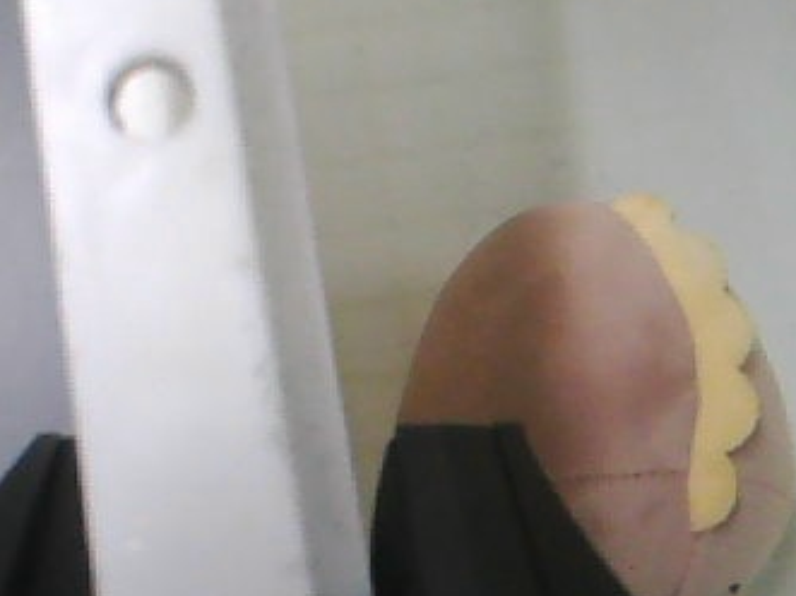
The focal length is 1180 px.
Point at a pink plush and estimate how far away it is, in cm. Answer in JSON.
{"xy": [559, 332], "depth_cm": 23.1}
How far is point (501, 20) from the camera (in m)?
0.311
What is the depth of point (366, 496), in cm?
26.2
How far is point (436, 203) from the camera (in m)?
0.299
